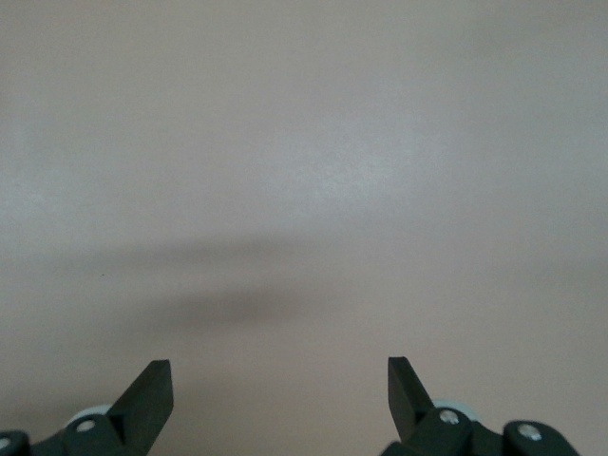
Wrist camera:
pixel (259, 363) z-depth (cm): 54.3
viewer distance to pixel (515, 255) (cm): 53.9
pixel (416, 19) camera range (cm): 50.6
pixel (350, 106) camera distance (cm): 51.4
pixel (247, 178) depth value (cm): 52.0
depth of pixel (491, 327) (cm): 54.7
